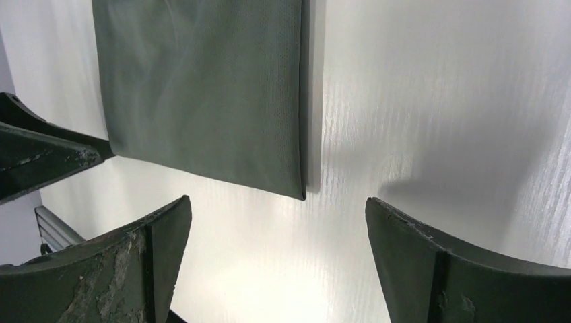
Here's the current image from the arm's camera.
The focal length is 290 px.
How far from the camera would you say the spot at pixel (x=425, y=68) is? A rough figure will do. Use a full sentence. Answer: Relative to the camera, the spot at pixel (x=425, y=68) sits at a depth of 13 cm.
So how far away from us is the spot at pixel (x=329, y=21) in this picture? A rough figure will do. Use a full sentence. Answer: Relative to the camera, the spot at pixel (x=329, y=21) sits at a depth of 15 cm.
Give the 3D distance separating the spot at pixel (x=506, y=163) and the grey t-shirt near (x=202, y=81). A rough figure will do. Use a full sentence. Answer: A straight line from the spot at pixel (x=506, y=163) to the grey t-shirt near (x=202, y=81) would be 19 cm long.
Given the spot at pixel (x=392, y=130) and the grey t-shirt near (x=202, y=81), return the one closer to the camera. Use a full sentence. Answer: Comparing the spot at pixel (x=392, y=130) with the grey t-shirt near (x=202, y=81), the nearer to the camera is the spot at pixel (x=392, y=130).
